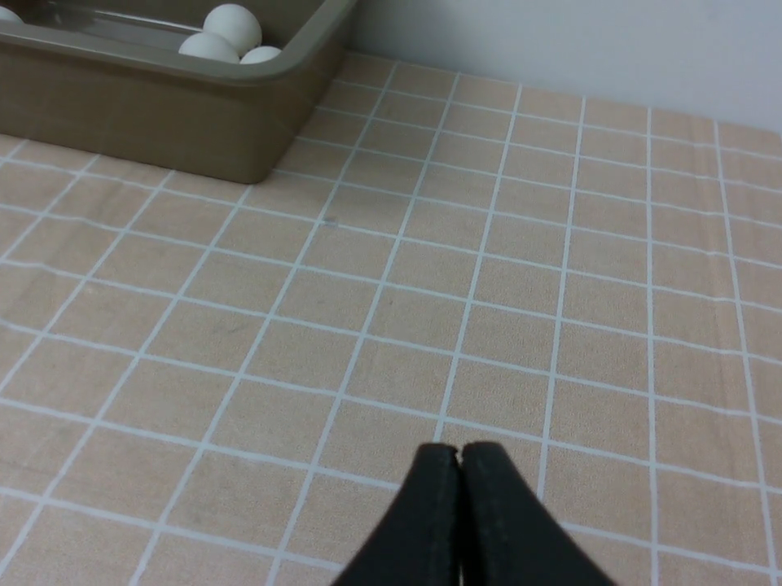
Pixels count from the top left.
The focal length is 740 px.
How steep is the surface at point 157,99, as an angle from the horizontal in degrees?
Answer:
74
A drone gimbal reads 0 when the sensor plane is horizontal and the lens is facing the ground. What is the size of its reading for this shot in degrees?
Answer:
46
